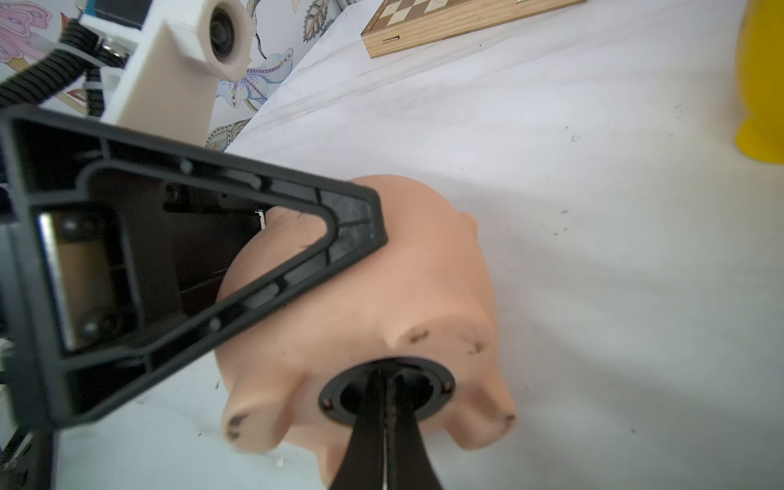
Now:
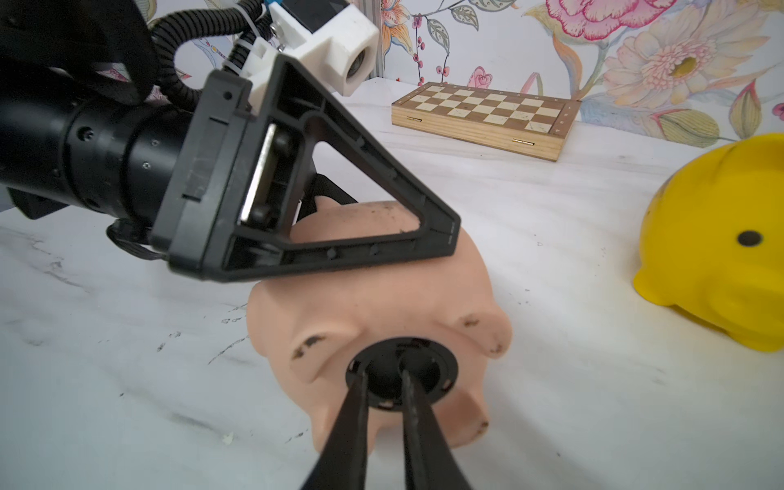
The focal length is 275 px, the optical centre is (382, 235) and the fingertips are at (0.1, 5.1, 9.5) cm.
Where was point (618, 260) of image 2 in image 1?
[707, 115]
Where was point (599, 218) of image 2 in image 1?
[667, 59]
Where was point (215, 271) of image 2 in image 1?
[70, 421]
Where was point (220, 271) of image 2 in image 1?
[74, 418]
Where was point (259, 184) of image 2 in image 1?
[68, 294]
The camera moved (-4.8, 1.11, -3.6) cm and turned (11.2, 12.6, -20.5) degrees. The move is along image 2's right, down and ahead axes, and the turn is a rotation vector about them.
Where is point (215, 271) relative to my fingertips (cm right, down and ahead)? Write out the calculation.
Same point in image 1: (70, 421)
Lens distortion: small
Corrected for the turn = (70, 421) rotated by (-11.2, -12.6, 20.5) degrees = (-304, 397)
Parallax in x = -304 - 215 = -519 px
Pixels from centre = -304 - 382 = -686 px
Depth = (focal length * move right - pixels from centre * move ahead) / parallax = (275 * (-4.8) - (-686) * (-3.6)) / (-519) = (-1320 - 2469.6) / (-519) = -3789.6 / (-519) = 7.3 cm
Right of the camera = (x - centre x) * depth / focal length = (215 - 382) * 7.3 / 275 = -4.4 cm
Down from the camera = (y - centre y) * depth / focal length = (271 - 235) * 7.3 / 275 = 1.0 cm
Offset = (right, down, depth) - fingertips = (-4.4, 1.0, 7.3) - (0.1, 5.1, 9.5) = (-4.5, -4.1, -2.2) cm
Would the fingertips close on that exact spot? no
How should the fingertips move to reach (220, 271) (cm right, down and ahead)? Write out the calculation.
Same point in image 1: (74, 418)
Lens distortion: small
Corrected for the turn = (74, 418) rotated by (-11.2, -12.6, 20.5) degrees = (-291, 394)
Parallax in x = -291 - 220 = -511 px
Pixels from centre = -291 - 382 = -673 px
Depth = (focal length * move right - pixels from centre * move ahead) / parallax = (275 * (-4.8) - (-673) * (-3.6)) / (-511) = (-1320 - 2422.8) / (-511) = -3742.8 / (-511) = 7.3 cm
Right of the camera = (x - centre x) * depth / focal length = (220 - 382) * 7.3 / 275 = -4.3 cm
Down from the camera = (y - centre y) * depth / focal length = (271 - 235) * 7.3 / 275 = 1.0 cm
Offset = (right, down, depth) - fingertips = (-4.3, 1.0, 7.3) - (0.1, 5.1, 9.5) = (-4.4, -4.1, -2.2) cm
Would the fingertips close on that exact spot? no
